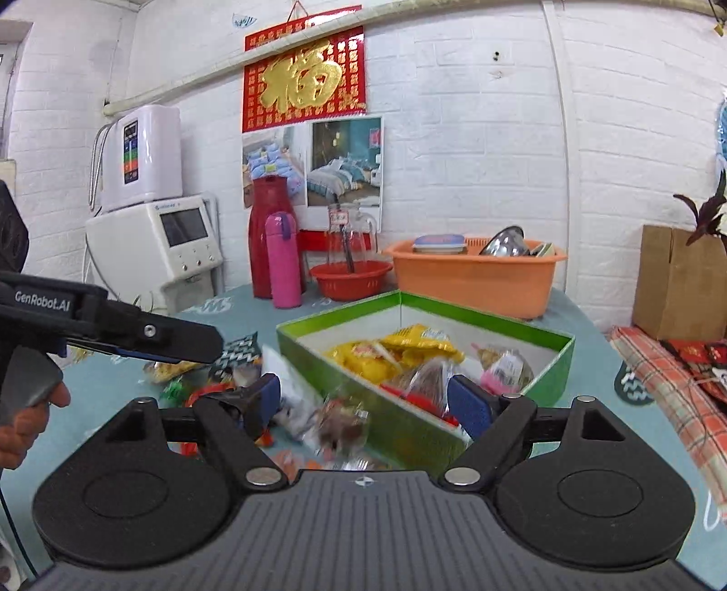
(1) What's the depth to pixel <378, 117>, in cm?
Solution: Pixel <378, 117> sits 71.4 centimeters from the camera.
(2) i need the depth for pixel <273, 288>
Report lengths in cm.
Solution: The range from the camera to pixel <273, 288> is 69.2 centimeters.
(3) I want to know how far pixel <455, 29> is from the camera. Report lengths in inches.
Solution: The camera is separated from pixel <455, 29> by 24.1 inches.
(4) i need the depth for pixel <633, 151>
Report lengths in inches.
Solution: Pixel <633, 151> is at a depth of 22.3 inches.
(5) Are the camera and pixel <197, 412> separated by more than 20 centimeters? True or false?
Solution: False.
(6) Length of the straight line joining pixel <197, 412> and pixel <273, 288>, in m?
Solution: The vector from pixel <197, 412> to pixel <273, 288> has a length of 0.632 meters.
